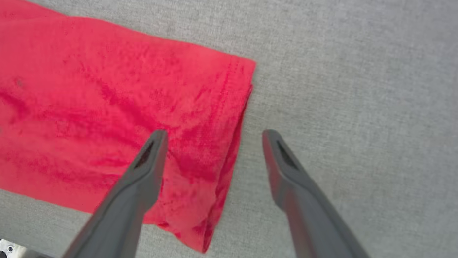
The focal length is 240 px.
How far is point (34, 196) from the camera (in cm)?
18.0
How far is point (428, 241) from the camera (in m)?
0.168
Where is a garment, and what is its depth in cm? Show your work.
Position in the image: (57, 87)
Endpoints: (30, 196), (79, 17)
Size in the image = sqrt((79 - 30)^2 + (196 - 17)^2) = 186 px
Actual size: about 13.7 cm
Depth = focal length * actual size / size in the image = 240 * 13.7 / 186 = 17.7 cm
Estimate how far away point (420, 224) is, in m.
0.167
